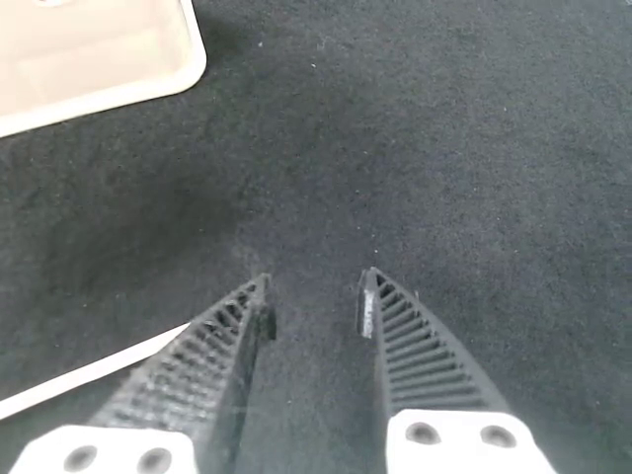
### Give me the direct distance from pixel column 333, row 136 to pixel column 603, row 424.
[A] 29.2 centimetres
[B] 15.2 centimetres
B

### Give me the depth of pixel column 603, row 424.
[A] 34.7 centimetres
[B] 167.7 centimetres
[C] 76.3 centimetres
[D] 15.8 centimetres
D

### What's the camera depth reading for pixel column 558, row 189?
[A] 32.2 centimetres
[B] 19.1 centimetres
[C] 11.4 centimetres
B

